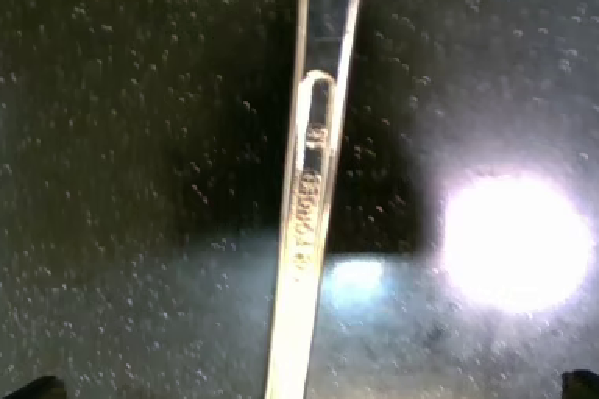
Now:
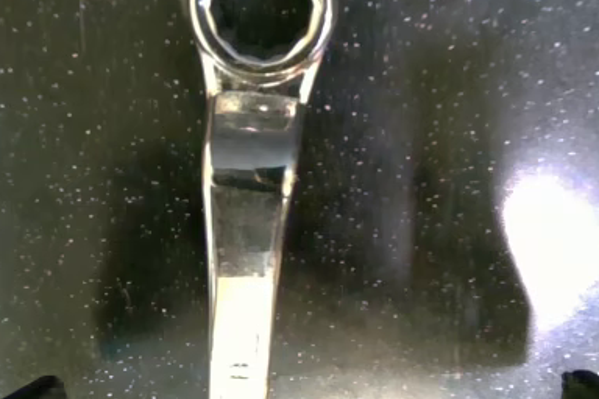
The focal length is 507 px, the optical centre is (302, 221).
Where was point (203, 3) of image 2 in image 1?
out of view
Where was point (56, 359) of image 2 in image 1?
[154, 150]
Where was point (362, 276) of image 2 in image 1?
[414, 73]
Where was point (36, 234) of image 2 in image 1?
[148, 31]
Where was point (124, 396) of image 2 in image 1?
[208, 188]
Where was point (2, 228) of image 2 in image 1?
[120, 26]
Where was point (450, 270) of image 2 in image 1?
[487, 68]
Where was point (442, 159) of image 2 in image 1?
out of view
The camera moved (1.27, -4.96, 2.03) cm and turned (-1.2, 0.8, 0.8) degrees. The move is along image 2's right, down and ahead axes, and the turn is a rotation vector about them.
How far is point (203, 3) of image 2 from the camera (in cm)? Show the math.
In image 1: out of view, so can't triangulate
Estimated depth ~ 7.9 cm
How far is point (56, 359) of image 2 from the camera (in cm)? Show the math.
In image 1: (154, 150)
Lens distortion: small
Corrected for the turn = (154, 150) rotated by (1.2, -0.8, -0.8) degrees = (145, 141)
Shift in y = 141 - 359 = -218 px
Pixels from centre = 141 - 221 = -80 px
Depth = (focal length * move down - pixels from centre * move ahead) / shift = (507 * (-4.96) - (-80) * 2.03) / (-218) = (-2514.72 - (-162.4)) / (-218) = -2352.32 / (-218) = 10.8 cm
